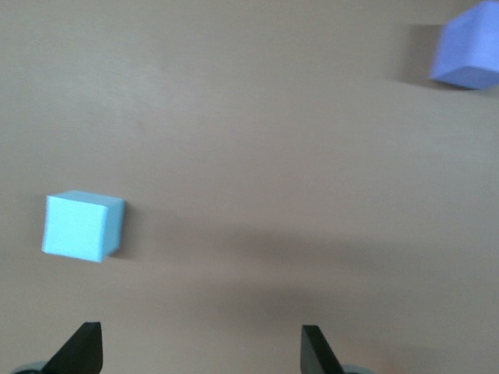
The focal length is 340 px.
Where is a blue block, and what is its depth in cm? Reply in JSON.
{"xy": [82, 220], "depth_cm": 34.0}
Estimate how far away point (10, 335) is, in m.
0.424
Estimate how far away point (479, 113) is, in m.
0.393
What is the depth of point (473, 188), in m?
0.406
